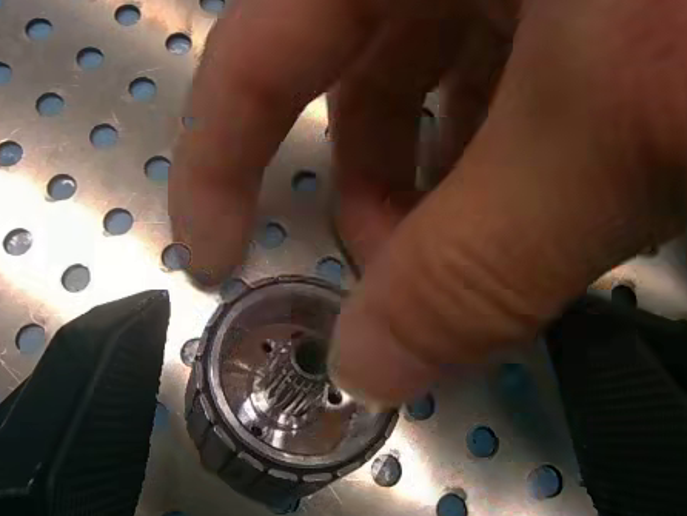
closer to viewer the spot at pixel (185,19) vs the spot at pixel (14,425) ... the spot at pixel (14,425)
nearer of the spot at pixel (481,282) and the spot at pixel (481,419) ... the spot at pixel (481,282)
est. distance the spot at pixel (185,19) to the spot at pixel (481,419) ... 12.0 cm
